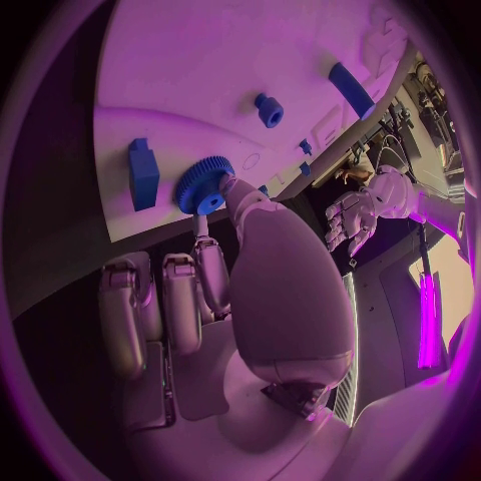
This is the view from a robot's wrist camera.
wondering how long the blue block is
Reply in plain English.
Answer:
Roughly 0.032 metres.
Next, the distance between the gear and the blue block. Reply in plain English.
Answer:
They're about 0.065 metres apart.
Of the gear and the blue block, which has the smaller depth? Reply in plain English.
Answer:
That would be the blue block.
